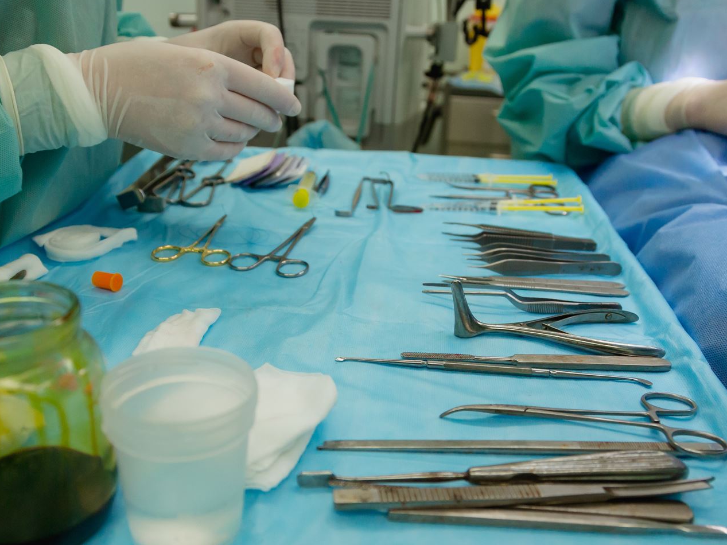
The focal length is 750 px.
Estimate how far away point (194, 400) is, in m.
0.282
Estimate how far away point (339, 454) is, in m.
0.340
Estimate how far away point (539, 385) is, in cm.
39.8
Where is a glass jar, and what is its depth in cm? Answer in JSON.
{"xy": [15, 419], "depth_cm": 25.9}
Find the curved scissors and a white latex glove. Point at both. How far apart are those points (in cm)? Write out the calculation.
Curved scissors: pixel (648, 412), depth ≈ 36.4 cm
White latex glove: pixel (139, 99), depth ≈ 51.2 cm
Gap across the image ≈ 34.4 cm
Depth gap = 51.2 − 36.4 = 14.8 cm
Distance = √(gap across the image² + depth gap²) = √(34.4² + 14.8²) = 37.4 cm
